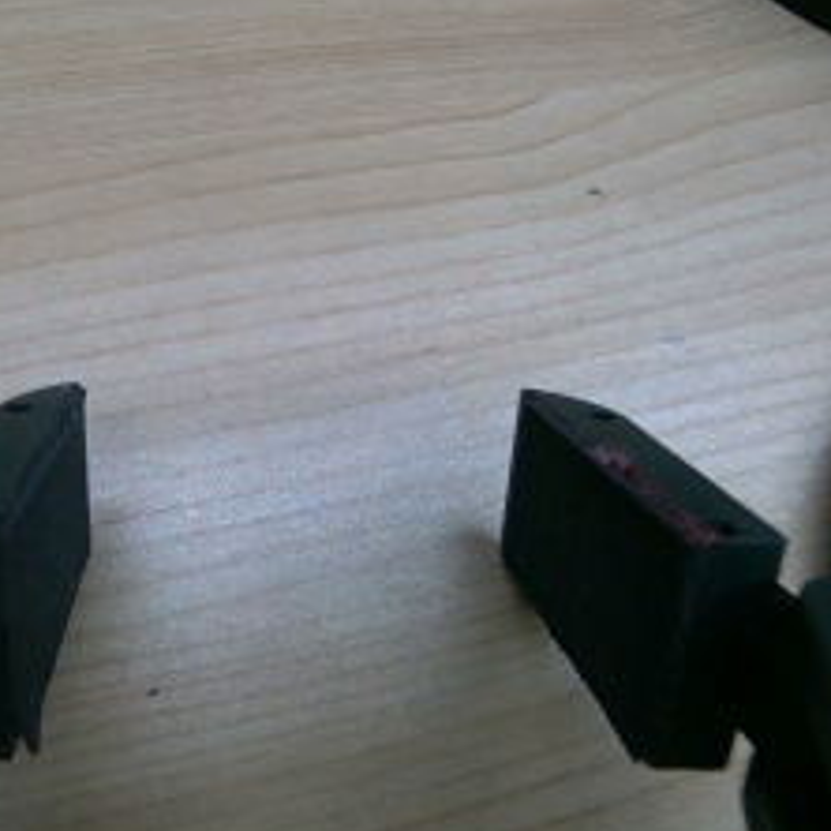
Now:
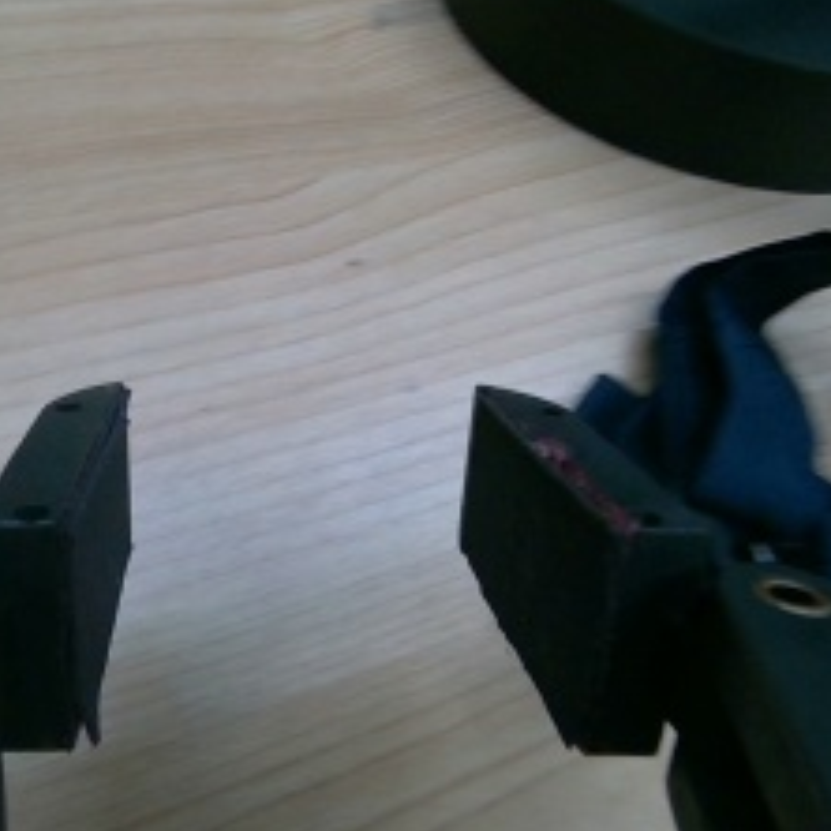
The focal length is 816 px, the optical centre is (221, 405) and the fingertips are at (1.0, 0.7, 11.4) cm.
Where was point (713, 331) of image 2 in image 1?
out of view
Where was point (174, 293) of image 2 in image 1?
[384, 217]
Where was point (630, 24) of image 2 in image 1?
out of view
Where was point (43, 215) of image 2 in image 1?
[230, 124]
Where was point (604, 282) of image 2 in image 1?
out of view
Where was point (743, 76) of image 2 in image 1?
out of view
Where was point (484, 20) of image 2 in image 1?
out of view
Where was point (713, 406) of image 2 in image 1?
out of view
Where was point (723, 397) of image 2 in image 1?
out of view
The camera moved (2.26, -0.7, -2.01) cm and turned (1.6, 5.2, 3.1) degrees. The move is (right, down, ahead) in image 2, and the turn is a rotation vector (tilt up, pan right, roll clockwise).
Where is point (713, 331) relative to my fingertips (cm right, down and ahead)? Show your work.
In image 1: out of view, so can't triangulate
Depth by eye ≈ 14.8 cm
Right of the camera = (x - centre x) · depth / focal length = (713 - 221) · 14.8 / 816 = 8.9 cm
Down from the camera = (y - centre y) · depth / focal length = (331 - 405) · 14.8 / 816 = -1.3 cm
From the fingertips = (right, down, depth) - fingertips = (8.9, -1.3, 14.8) - (1.0, 0.7, 11.4) = (7.9, -2.0, 3.4) cm
If I closed now, would that point be between the fingertips? no
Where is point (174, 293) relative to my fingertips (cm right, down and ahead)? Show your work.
In image 1: (384, 217)
Lens distortion: small
Corrected for the turn = (384, 217) rotated by (-1.6, -5.2, -3.1) degrees = (298, 237)
Shift in x = 298 - 174 = 124 px
Pixels from centre = 298 - 221 = 77 px
Depth = (focal length · move right - pixels from centre · move ahead) / shift = (816 · 2.26 - 77 · (-2.01)) / 124 = (1844.16 - (-154.77)) / 124 = 1998.93 / 124 = 16.1 cm
Right of the camera = (x - centre x) · depth / focal length = (174 - 221) · 16.1 / 816 = -0.9 cm
Down from the camera = (y - centre y) · depth / focal length = (293 - 405) · 16.1 / 816 = -2.2 cm
From the fingertips = (right, down, depth) - fingertips = (-0.9, -2.2, 16.1) - (1.0, 0.7, 11.4) = (-1.9, -2.9, 4.7) cm
If I closed now, would that point be between the fingertips? no
